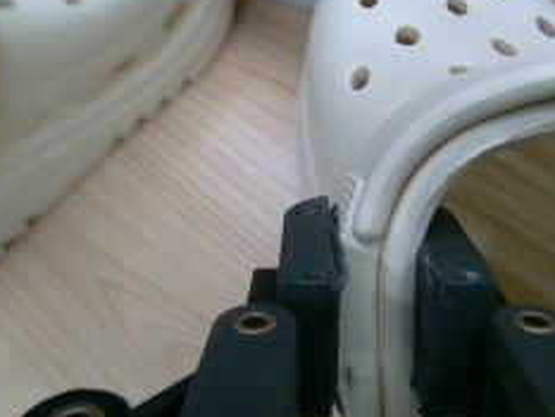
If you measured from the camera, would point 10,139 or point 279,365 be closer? Point 279,365
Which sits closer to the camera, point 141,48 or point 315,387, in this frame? Point 315,387
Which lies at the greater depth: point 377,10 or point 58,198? Point 58,198
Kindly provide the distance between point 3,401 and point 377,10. 218 millimetres
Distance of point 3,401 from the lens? 230 millimetres
